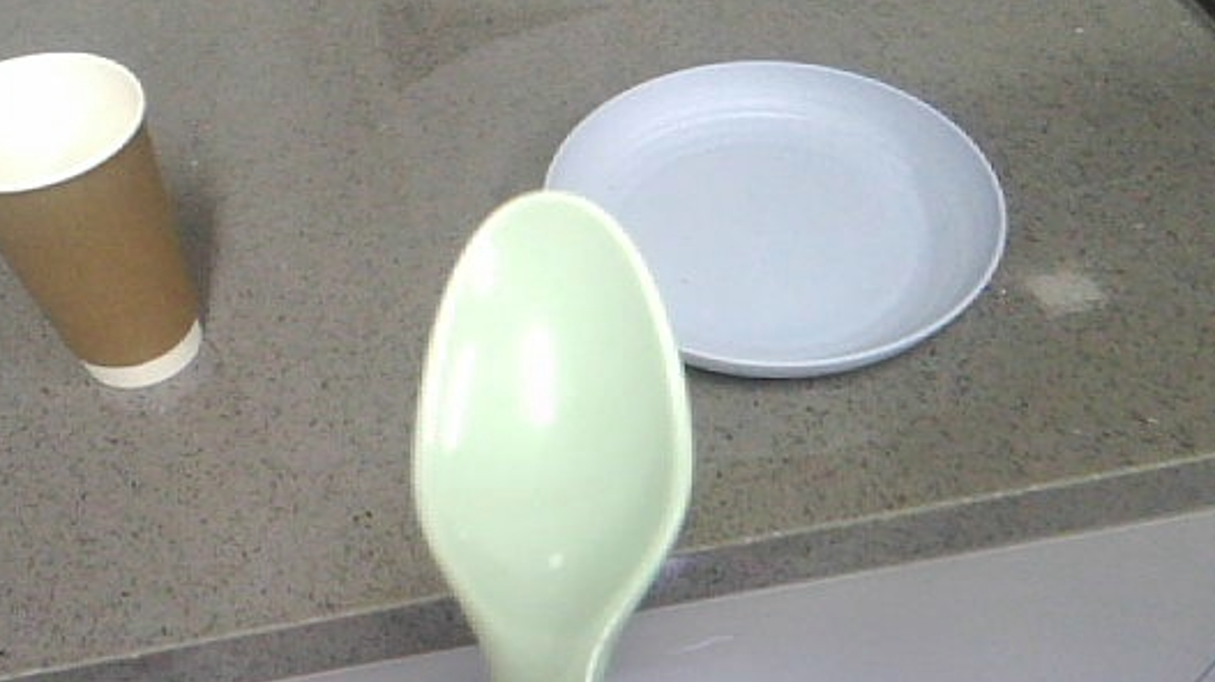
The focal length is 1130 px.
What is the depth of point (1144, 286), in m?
0.551
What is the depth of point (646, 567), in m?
0.130
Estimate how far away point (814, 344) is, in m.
0.530
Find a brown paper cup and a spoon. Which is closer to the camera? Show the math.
Brown paper cup: pixel (42, 141), depth ≈ 49.4 cm
Spoon: pixel (554, 411), depth ≈ 13.4 cm
Comparison: 13.4 < 49.4
Answer: spoon
